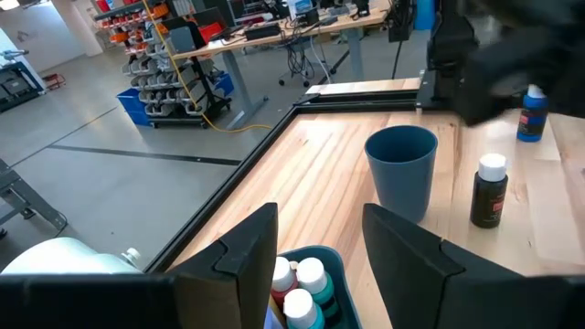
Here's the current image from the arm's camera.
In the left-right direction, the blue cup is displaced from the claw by 116 millimeters to the right.
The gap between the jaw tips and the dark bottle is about 330 millimeters.
